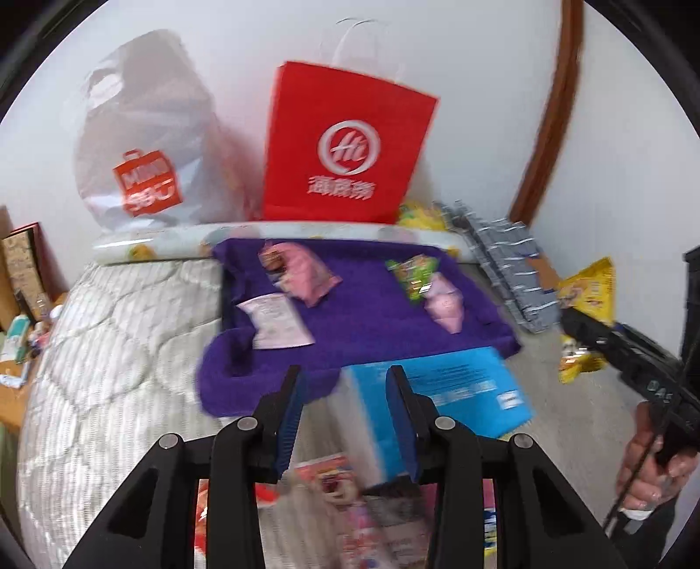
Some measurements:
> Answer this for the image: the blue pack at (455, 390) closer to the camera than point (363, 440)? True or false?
false
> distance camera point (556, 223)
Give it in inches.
21.3 in
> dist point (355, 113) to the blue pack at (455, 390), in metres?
0.353 m
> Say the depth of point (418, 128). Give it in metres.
0.326 m
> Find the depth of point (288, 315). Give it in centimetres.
26.0 cm
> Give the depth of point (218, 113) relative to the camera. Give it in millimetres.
333 mm
